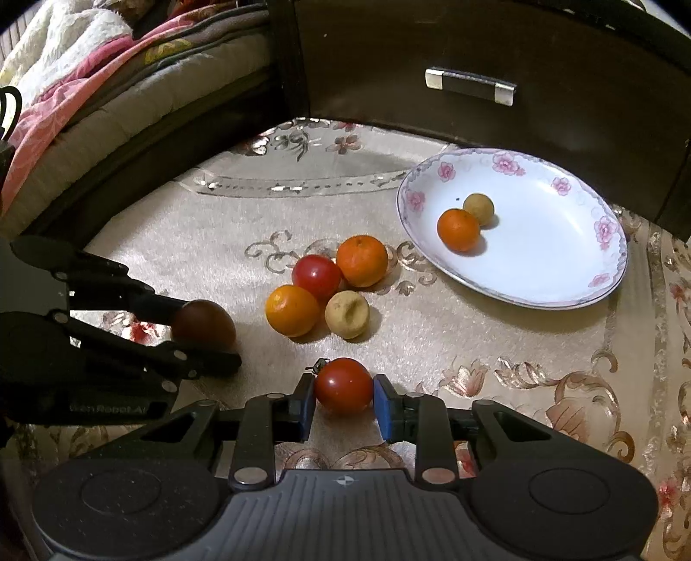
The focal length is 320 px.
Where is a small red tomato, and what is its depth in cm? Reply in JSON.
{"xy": [344, 386], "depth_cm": 13.2}
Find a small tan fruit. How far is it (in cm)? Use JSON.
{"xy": [346, 314], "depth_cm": 18.5}
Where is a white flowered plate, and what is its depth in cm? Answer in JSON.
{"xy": [553, 250], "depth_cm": 20.6}
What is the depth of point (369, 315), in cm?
19.2
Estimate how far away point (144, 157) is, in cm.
29.2
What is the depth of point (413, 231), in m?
0.205
